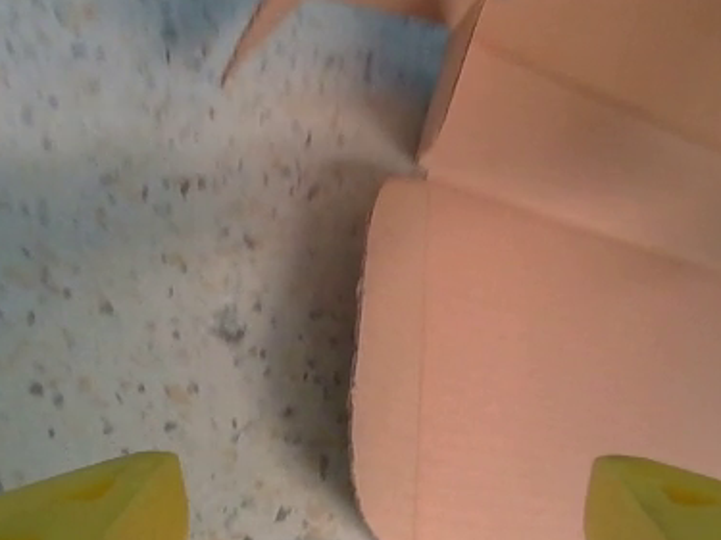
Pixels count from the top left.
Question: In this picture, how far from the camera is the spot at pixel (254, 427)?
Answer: 6.3 inches

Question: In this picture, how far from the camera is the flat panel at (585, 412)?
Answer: 8.2 inches

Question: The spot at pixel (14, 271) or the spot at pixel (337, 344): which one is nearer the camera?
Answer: the spot at pixel (14, 271)

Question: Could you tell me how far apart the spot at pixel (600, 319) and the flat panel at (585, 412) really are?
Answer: 1.1 inches

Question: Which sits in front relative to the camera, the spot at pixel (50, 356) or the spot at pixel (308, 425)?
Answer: the spot at pixel (50, 356)

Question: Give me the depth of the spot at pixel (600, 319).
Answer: 8.7 inches

